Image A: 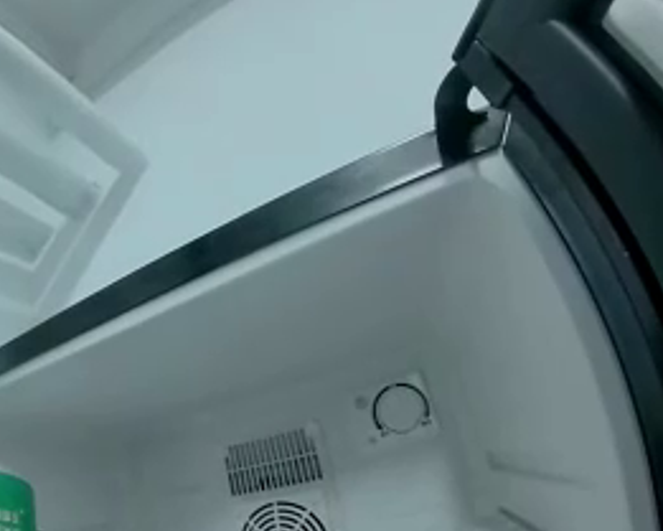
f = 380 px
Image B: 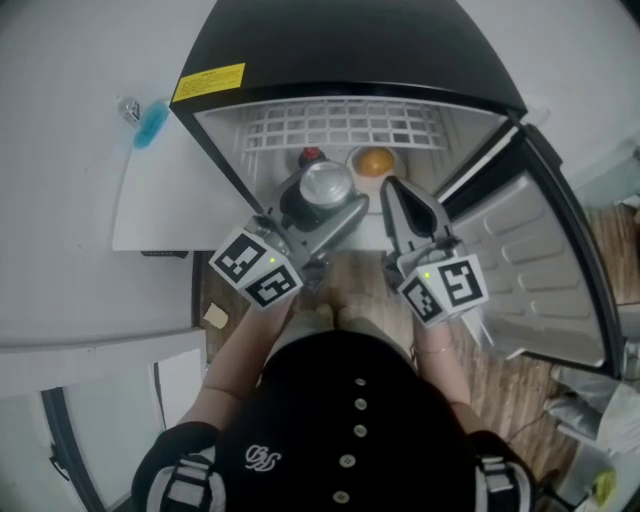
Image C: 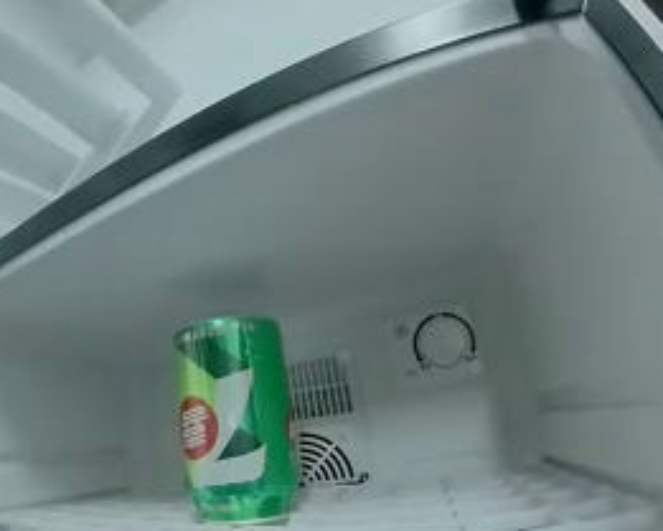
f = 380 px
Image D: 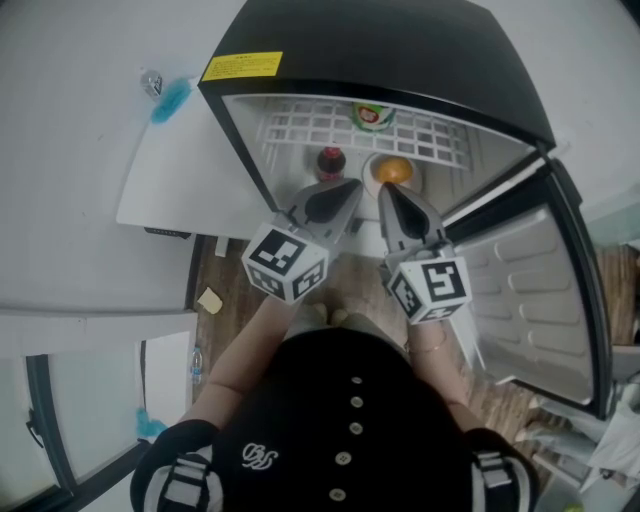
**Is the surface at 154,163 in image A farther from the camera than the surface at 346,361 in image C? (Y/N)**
Y.

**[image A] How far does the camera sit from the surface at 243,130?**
90.3 cm.

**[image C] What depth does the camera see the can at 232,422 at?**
17.7 cm.

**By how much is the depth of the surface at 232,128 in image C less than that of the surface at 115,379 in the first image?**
5.9 cm.

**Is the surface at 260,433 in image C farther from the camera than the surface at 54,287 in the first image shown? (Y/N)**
N.

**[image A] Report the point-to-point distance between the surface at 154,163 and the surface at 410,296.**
93.6 cm.

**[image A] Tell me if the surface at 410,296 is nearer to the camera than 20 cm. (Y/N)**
N.

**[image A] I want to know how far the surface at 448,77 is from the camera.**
14.8 cm.

